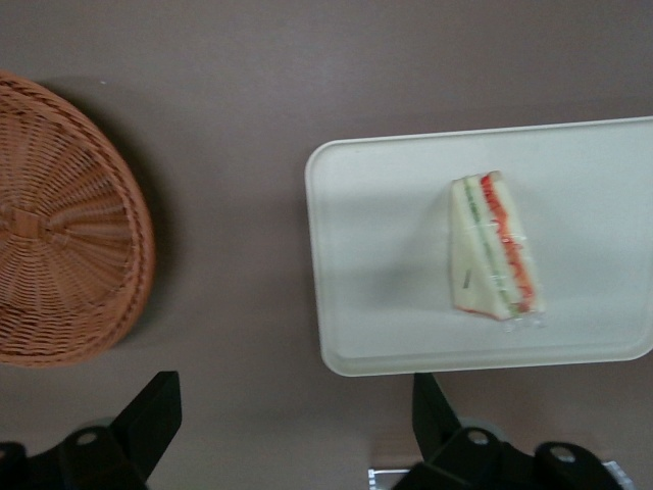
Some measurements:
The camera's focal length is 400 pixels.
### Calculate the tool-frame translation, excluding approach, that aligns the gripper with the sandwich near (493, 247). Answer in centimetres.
It's 16.0 centimetres right and 2.3 centimetres up in the gripper's frame.

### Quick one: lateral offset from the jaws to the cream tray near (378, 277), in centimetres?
Should be 6.7 centimetres right.

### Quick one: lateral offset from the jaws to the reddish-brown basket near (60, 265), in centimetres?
Should be 27.6 centimetres left.

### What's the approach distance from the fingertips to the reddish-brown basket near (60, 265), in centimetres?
26.4 centimetres.

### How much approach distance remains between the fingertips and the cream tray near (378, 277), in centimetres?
Roughly 26.7 centimetres ahead of the tips.

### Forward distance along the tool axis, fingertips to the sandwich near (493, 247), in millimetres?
Around 195 millimetres to go.

